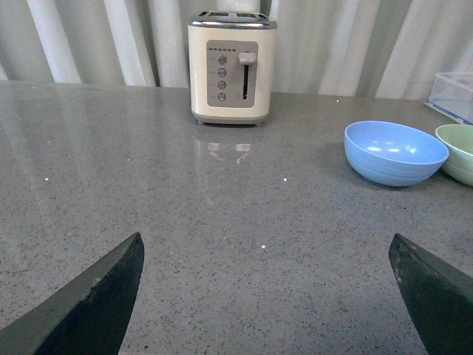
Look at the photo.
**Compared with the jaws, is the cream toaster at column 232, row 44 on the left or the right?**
left

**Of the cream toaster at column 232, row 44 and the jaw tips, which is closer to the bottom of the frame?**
the jaw tips

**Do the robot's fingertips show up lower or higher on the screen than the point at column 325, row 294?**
higher

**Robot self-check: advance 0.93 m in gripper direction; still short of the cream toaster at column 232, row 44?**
nope

